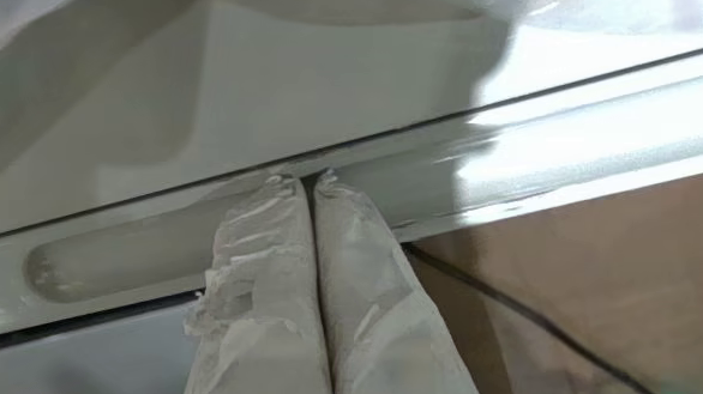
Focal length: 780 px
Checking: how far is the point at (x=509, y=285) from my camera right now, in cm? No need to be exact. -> Around 81 cm.
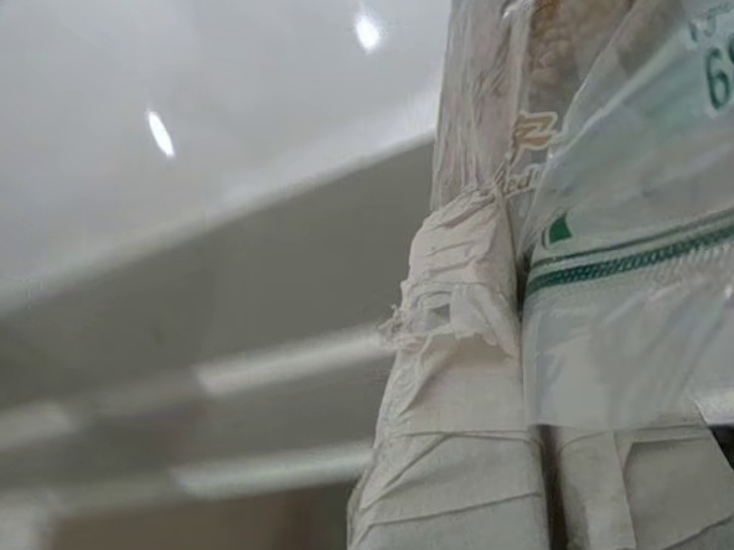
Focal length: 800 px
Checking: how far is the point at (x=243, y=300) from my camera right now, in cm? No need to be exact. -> Around 50 cm.
